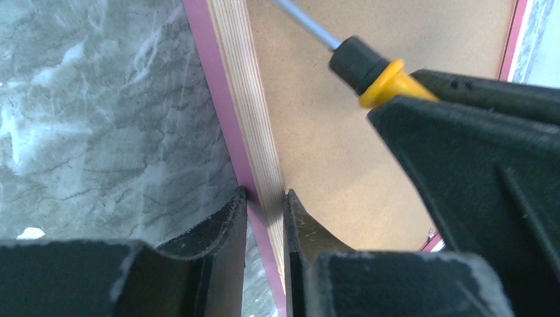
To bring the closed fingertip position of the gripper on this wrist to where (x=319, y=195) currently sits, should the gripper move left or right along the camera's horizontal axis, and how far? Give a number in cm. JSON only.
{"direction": "right", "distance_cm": 3.3}

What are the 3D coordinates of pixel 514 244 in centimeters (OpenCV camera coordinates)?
(6.6, 2.3, 7.8)

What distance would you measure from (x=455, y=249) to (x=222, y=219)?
7.7 cm

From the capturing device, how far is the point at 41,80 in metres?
0.089

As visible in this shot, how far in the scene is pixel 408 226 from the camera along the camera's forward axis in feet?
1.000

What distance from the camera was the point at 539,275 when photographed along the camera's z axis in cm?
7.7

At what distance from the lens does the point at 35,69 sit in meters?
0.087

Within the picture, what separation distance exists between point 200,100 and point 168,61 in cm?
2.0

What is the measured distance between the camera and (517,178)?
0.072 m

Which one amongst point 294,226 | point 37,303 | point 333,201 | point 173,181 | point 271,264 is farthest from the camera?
point 333,201

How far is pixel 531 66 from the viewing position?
1.359ft

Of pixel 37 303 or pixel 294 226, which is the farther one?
pixel 294 226

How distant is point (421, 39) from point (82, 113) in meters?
0.201

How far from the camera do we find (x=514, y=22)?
284 millimetres

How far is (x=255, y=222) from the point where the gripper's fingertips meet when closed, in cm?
2.3

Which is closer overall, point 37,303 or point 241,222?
point 37,303

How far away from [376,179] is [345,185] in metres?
0.038

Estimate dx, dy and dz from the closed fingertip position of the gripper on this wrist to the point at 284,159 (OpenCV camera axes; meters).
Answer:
(0.009, -0.018, 0.006)

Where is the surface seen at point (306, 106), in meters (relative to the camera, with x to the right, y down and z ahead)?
(0.015, -0.028, 0.151)

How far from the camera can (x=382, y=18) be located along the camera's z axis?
16.1cm

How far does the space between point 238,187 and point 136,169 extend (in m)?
0.048

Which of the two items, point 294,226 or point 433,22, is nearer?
point 294,226

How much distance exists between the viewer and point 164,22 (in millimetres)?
105

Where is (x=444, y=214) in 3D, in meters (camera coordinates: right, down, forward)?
(0.052, 0.017, 0.089)

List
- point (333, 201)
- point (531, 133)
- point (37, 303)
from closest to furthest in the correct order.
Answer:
point (37, 303), point (531, 133), point (333, 201)

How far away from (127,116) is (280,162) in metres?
0.077

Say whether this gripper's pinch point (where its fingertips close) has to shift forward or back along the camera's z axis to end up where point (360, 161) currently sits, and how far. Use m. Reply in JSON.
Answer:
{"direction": "forward", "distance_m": 0.051}
